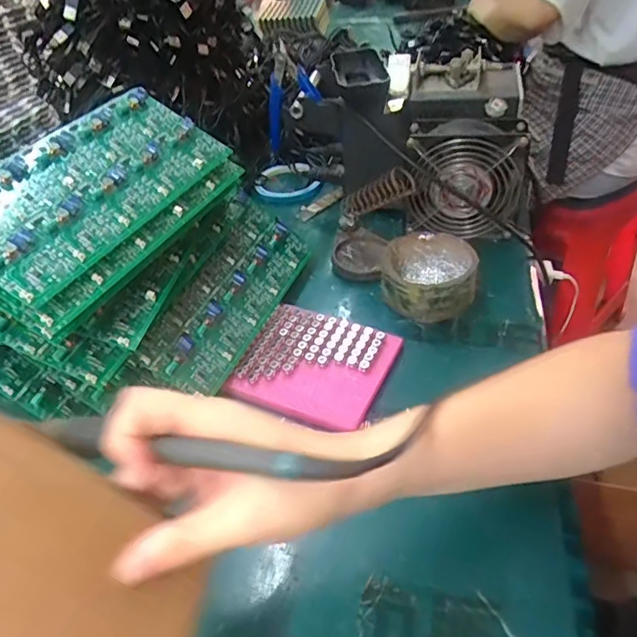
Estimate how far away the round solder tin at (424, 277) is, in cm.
50.1
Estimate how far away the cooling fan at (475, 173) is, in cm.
54.2
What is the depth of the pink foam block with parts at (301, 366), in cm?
44.9
